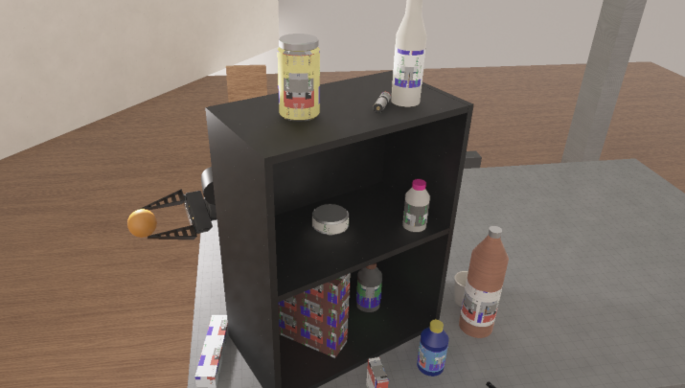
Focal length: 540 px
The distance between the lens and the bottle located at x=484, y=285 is 4 feet.
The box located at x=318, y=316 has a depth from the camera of 4 feet.
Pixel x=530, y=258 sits 6 feet from the camera.
